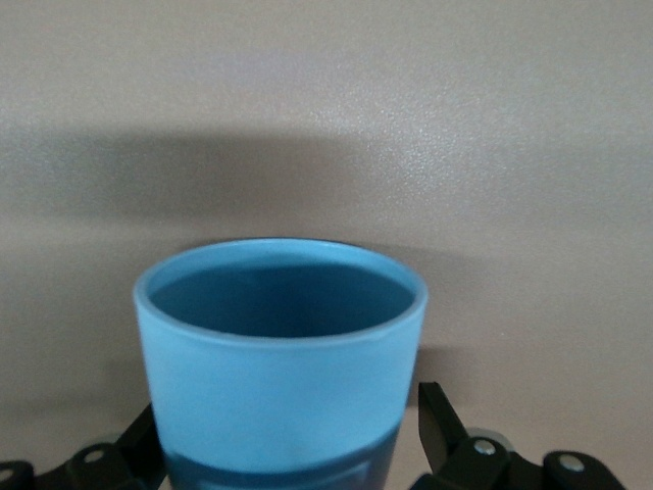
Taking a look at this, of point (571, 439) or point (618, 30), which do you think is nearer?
point (618, 30)

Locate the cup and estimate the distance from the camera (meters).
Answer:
[281, 372], 0.088 meters

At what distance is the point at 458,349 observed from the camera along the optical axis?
0.152 meters

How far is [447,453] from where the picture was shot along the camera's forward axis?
11.3 cm

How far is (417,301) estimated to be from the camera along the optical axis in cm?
11.7

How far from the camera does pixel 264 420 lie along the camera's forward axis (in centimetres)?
9.2

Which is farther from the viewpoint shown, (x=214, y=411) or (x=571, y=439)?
(x=571, y=439)

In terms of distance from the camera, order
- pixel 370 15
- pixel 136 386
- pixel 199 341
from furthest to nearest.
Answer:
pixel 136 386 > pixel 370 15 > pixel 199 341

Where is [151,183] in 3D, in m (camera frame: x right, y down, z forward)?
(-0.060, -0.021, 0.133)

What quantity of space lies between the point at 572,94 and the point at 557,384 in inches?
4.36

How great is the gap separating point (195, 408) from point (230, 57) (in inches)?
4.12

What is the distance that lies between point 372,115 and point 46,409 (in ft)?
0.532

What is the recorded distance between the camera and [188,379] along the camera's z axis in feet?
0.305

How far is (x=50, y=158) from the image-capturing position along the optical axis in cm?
12.9

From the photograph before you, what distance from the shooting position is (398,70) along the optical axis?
0.425 feet

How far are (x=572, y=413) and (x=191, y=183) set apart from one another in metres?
0.175

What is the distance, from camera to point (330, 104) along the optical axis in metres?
0.131

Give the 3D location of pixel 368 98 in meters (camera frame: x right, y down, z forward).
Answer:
(0.013, -0.049, 0.131)
